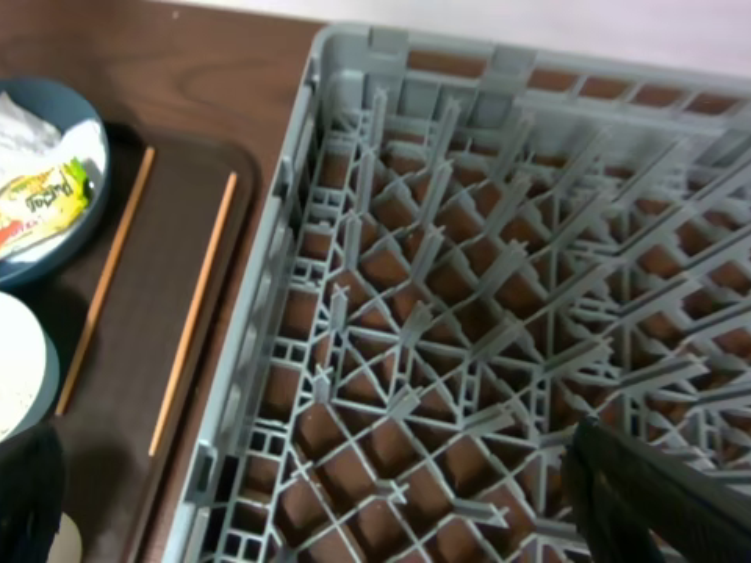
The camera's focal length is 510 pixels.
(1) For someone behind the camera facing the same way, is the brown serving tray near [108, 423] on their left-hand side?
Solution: yes
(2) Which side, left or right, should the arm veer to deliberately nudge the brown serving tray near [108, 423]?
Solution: left
